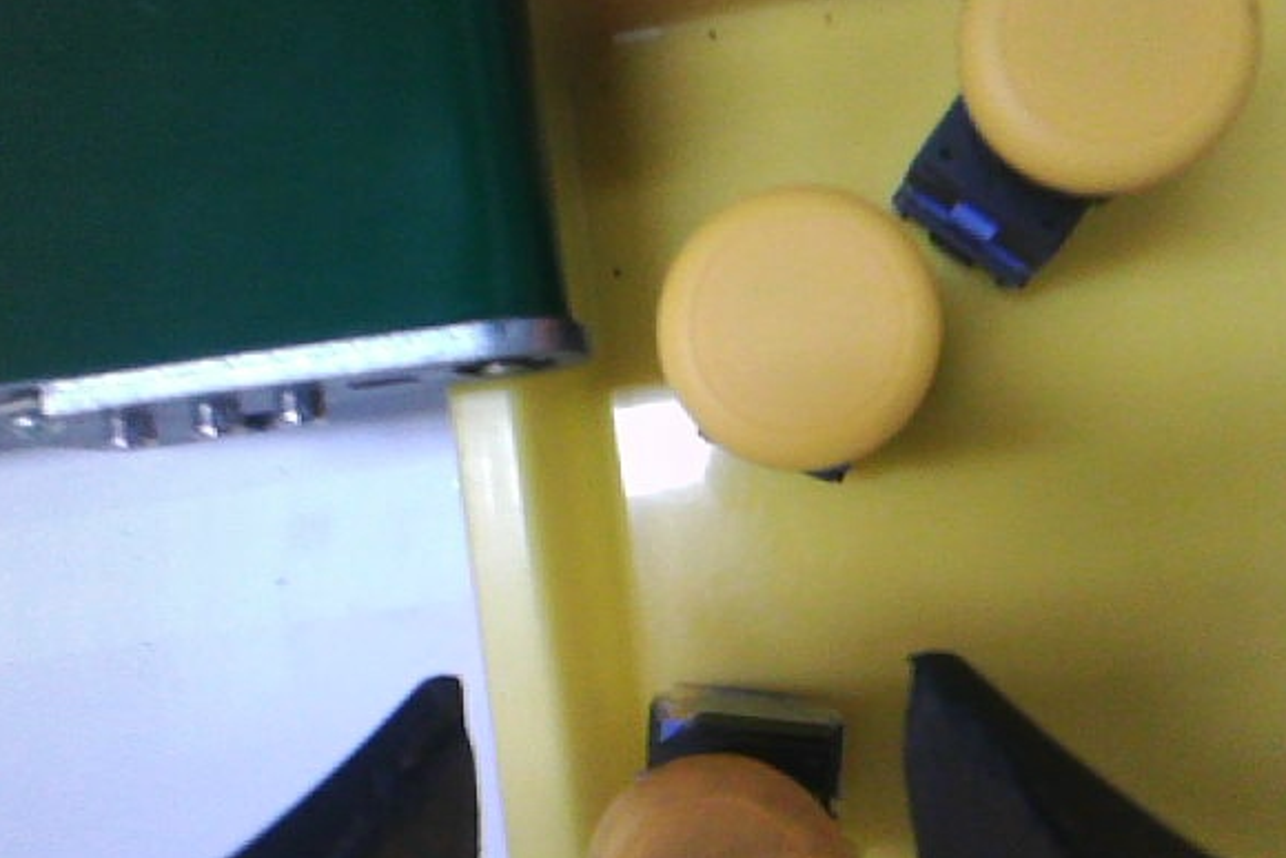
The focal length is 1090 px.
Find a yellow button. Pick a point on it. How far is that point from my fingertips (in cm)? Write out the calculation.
Where the fingertips would meet: pixel (707, 753), depth ≈ 11.7 cm
Yellow button: pixel (1109, 56), depth ≈ 14.6 cm
Forward = object depth − fingertip depth = 14.6 − 11.7 = 2.9 cm
Right of the fingertips ≈ 5.4 cm
Down from the fingertips ≈ -8.5 cm
Distance = √(forward² + right² + down²) = √(2.9² + 5.4² + (-8.5)²) = 10.5 cm
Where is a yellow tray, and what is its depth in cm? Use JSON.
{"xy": [1134, 506], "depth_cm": 21.7}
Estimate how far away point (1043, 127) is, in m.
0.147
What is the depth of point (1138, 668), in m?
0.217
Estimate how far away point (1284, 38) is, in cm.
21.5
